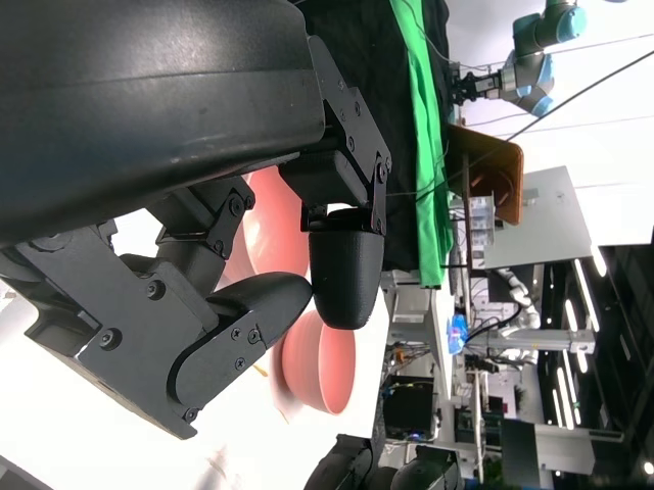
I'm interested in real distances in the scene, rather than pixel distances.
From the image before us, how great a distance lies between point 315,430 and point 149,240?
0.350 meters

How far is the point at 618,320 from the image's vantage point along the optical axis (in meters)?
3.470

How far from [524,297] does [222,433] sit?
2666 mm

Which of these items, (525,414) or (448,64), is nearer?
(448,64)

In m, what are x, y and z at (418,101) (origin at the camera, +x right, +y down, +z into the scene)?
(0.201, -0.337, 0.946)

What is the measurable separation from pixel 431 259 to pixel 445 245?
8.7 cm

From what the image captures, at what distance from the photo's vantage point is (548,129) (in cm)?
203.6

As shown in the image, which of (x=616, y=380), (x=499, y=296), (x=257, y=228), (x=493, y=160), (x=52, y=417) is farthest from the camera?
(x=616, y=380)

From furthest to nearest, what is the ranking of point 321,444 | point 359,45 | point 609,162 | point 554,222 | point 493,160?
1. point 609,162
2. point 554,222
3. point 493,160
4. point 359,45
5. point 321,444

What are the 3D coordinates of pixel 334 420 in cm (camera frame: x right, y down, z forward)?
(0.3, 24.9, 57.4)

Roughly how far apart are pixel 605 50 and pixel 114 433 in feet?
7.350

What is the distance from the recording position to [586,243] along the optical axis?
4.679 ft

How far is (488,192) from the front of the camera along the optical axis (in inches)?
47.87

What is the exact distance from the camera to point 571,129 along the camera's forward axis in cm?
202.0

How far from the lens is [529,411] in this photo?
3817 millimetres

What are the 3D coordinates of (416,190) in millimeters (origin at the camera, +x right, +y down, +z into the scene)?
(216, -141, 1045)

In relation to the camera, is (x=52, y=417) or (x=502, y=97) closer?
(x=52, y=417)

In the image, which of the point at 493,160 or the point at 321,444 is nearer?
the point at 321,444

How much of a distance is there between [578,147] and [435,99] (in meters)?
1.423

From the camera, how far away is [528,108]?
140.6cm

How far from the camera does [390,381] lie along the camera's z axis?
2602mm

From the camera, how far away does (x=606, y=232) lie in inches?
94.40

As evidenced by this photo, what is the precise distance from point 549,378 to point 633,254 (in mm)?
1392
